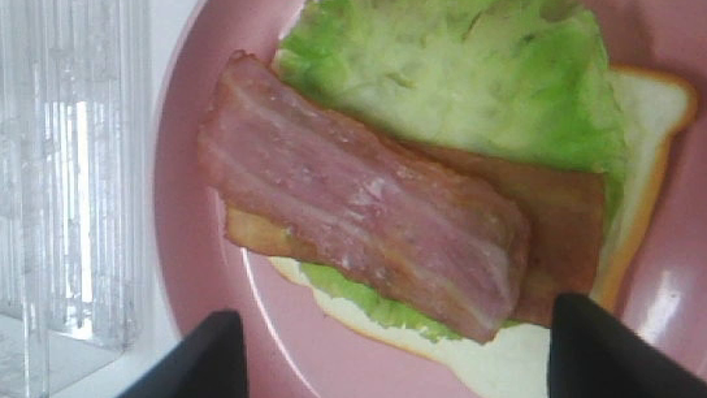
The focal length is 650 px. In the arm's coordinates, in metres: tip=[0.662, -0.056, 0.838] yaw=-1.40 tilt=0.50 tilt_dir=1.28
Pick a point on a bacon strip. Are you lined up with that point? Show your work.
Bacon strip: at (420, 230)
Going straight down, the gripper lands at: (479, 268)
Error right in the picture ~ -0.018 m
Error up in the picture ~ 0.008 m
Picture right, in the arm's axes = (cos(yaw), sin(yaw)) = (cos(-1.40), sin(-1.40)) = (0.170, -0.985)
Picture up, in the arm's axes = (-sin(yaw), cos(yaw)) = (0.985, 0.170)
Move = error right * picture right + error up * picture up = -0.018 * (0.170, -0.985) + 0.008 * (0.985, 0.170) = (0.005, 0.019) m
Target = tip + move = (0.662, -0.056) + (0.005, 0.019) = (0.667, -0.037) m
Distance to move = sqrt(0.005**2 + 0.019**2) = 0.01965 m
Lined up (within 0.02 m)? 0.01965 < 0.02, so yes
